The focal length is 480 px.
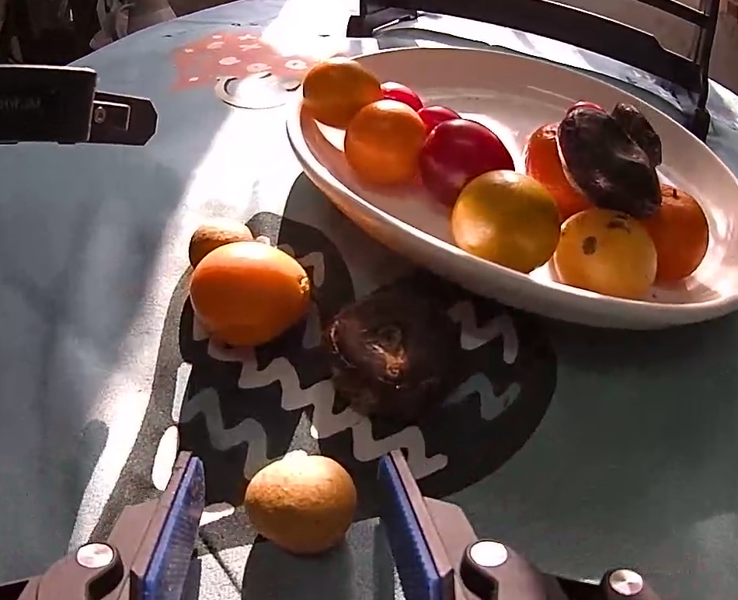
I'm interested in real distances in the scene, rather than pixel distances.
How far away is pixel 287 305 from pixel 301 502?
0.066 m

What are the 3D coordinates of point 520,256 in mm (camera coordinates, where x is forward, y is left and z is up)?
(156, -51, 15)

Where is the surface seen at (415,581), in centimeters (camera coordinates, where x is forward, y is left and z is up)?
(7.9, -1.0, -5.2)

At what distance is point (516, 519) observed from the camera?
12.2 cm

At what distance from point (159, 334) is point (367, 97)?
5.59 inches

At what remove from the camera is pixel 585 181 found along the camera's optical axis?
0.159 metres

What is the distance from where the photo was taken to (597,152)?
0.155m

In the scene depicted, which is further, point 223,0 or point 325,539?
point 223,0

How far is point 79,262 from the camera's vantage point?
18.9 cm

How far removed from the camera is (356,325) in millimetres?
146

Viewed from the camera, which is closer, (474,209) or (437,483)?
(437,483)

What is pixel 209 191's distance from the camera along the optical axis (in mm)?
224

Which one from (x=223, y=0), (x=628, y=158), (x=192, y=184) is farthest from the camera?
(x=223, y=0)

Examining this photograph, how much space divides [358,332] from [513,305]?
2.05 inches

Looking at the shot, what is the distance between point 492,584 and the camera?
69 mm

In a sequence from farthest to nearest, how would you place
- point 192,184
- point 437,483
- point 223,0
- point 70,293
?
point 223,0
point 192,184
point 70,293
point 437,483

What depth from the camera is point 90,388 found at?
0.473 ft

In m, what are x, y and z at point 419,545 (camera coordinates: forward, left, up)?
(0.081, -0.011, -0.045)

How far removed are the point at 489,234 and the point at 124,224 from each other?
16.6 cm

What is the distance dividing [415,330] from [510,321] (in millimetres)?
45

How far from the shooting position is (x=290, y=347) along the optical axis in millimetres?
163

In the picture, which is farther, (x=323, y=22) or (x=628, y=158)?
(x=323, y=22)

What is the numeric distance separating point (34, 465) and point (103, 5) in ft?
4.281
